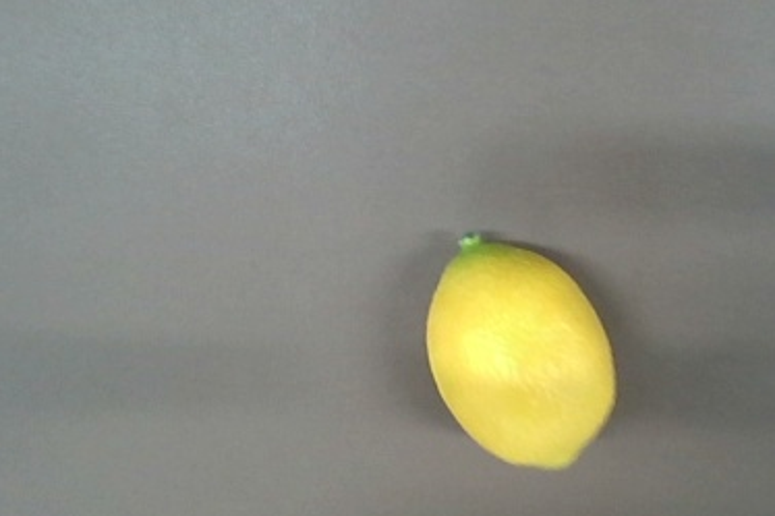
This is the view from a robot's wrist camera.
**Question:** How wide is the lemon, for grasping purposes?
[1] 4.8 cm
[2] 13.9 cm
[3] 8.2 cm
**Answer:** [3] 8.2 cm

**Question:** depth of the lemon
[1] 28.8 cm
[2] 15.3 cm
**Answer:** [1] 28.8 cm

